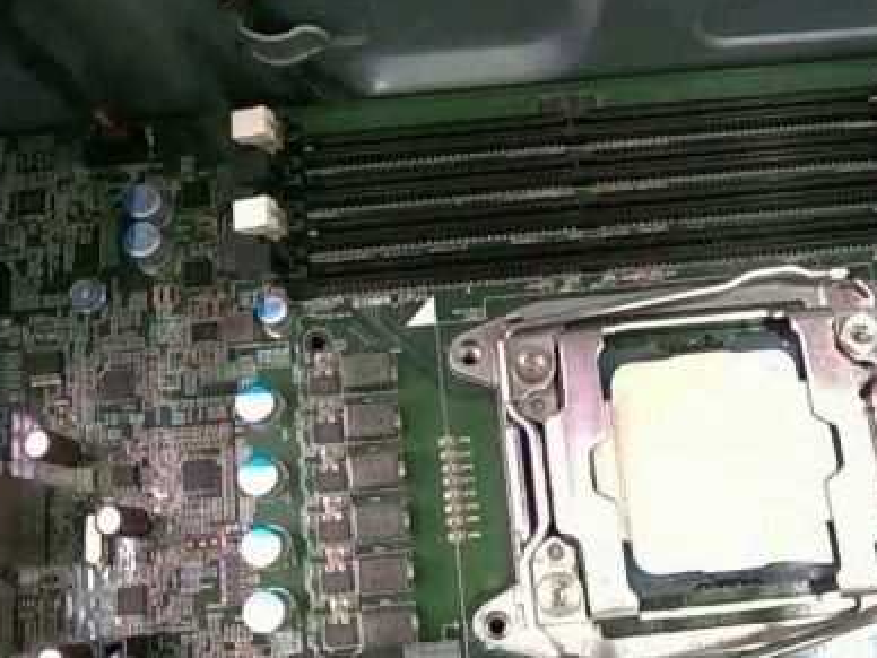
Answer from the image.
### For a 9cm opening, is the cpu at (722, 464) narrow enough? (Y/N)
Y

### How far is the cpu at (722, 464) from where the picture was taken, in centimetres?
17.8

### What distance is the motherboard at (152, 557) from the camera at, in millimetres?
182

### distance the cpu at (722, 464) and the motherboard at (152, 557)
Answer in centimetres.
11.6

